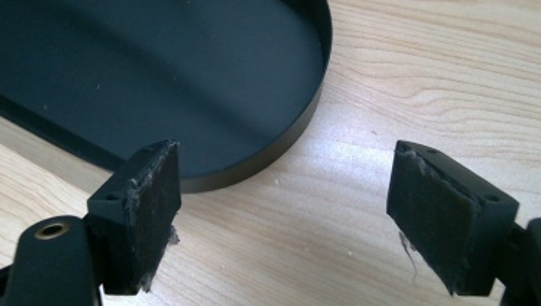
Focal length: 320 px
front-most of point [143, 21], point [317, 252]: Point [317, 252]
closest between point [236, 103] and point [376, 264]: Point [376, 264]
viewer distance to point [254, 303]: 14.3 centimetres
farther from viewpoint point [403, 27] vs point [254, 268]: Point [403, 27]
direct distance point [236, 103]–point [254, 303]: 10.0 centimetres
